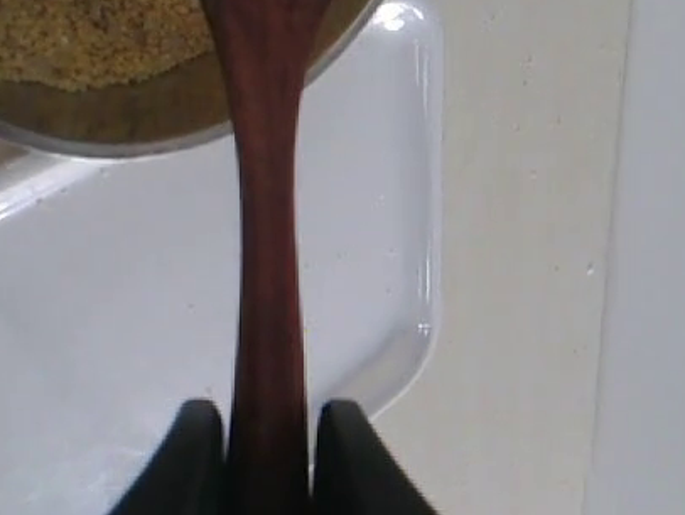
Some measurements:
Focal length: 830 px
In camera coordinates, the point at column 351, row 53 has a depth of 27.7 centimeters.
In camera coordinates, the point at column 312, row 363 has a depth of 34.1 centimeters.
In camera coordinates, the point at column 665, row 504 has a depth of 61.5 centimeters.
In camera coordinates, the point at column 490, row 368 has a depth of 46.7 centimeters.
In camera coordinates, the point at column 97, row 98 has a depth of 16.1 centimeters.
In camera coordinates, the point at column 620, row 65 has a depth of 41.5 centimeters.
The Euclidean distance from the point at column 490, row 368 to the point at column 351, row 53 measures 24.3 centimeters.
